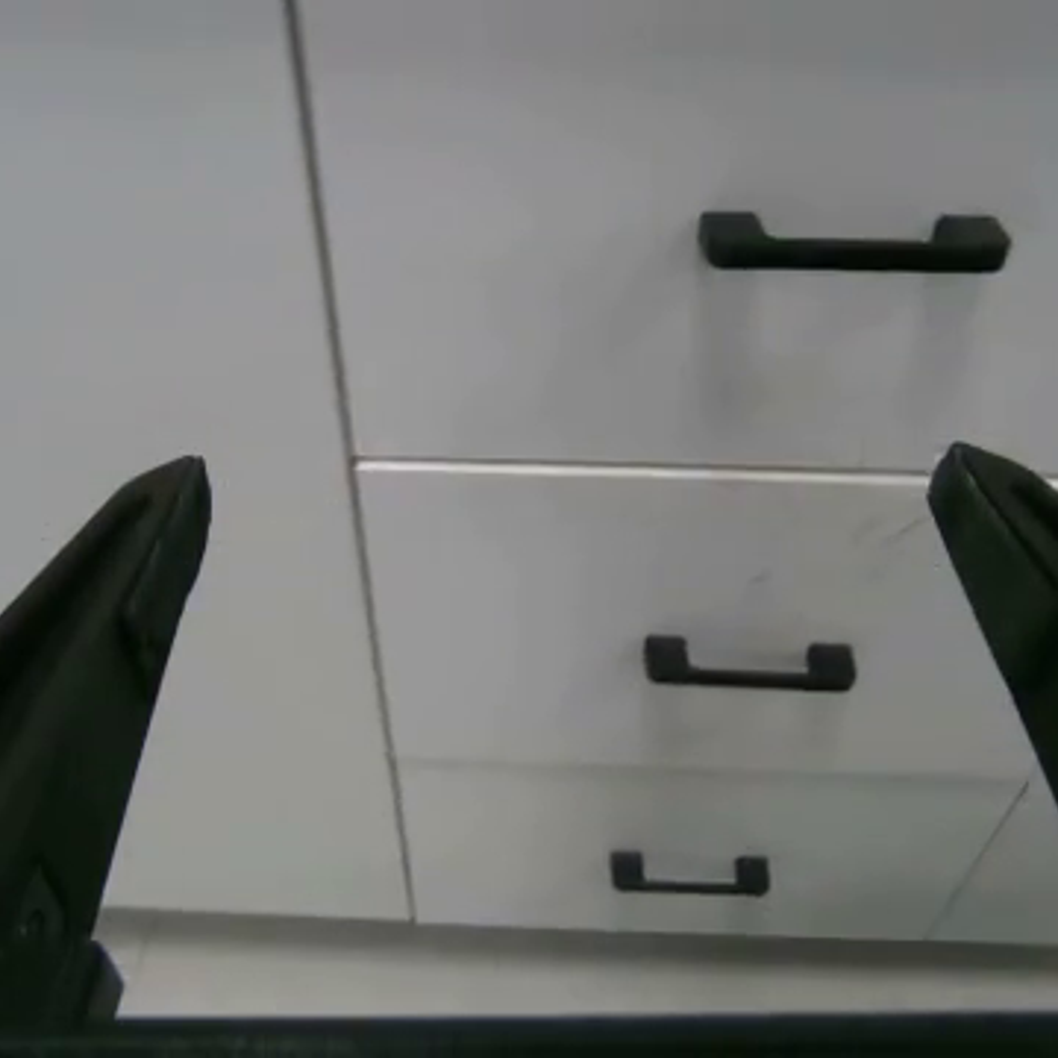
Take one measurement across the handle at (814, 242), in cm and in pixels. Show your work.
Real span ≈ 10.3 cm
Endpoints: (700, 241), (1009, 244)
Apparent span = sqrt((1009 - 700)^2 + (244 - 241)^2) = 309 px
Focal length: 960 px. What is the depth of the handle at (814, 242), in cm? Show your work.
Depth = focal length * real span / apparent span = 960 * 10.3 / 309 = 32.0 cm
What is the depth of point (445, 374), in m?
0.37
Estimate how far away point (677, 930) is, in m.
0.64
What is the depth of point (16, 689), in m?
0.09
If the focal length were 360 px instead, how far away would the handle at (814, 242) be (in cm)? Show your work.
Depth = focal length * real span / apparent span = 360 * 10.3 / 309 = 12.0 cm
